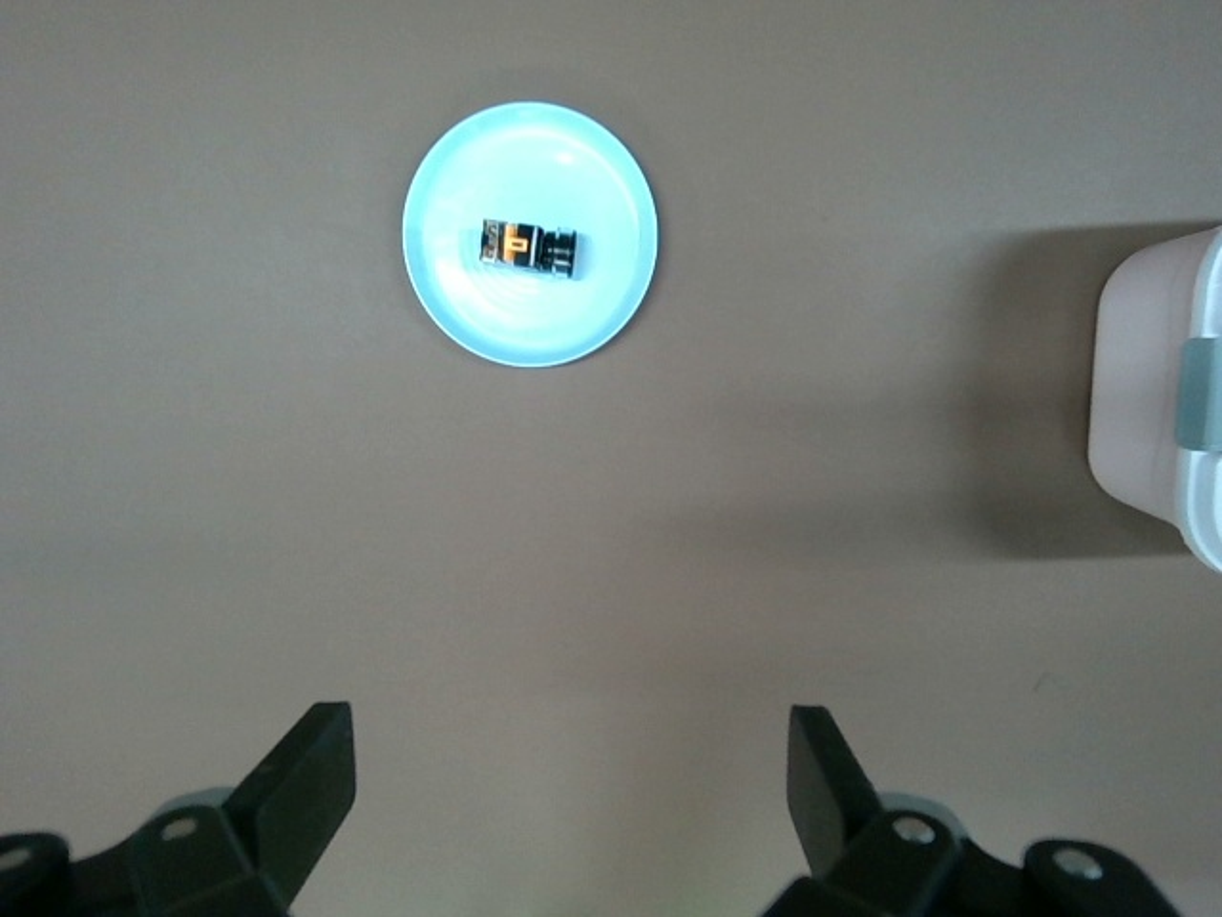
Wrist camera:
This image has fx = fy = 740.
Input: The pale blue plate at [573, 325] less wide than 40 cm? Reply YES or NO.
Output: YES
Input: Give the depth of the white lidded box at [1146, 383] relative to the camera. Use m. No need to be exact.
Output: around 0.49 m
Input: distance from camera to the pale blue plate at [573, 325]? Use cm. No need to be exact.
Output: around 56 cm
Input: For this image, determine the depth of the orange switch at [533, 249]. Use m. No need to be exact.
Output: around 0.52 m
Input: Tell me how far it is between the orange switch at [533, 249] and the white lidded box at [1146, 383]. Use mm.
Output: around 425 mm
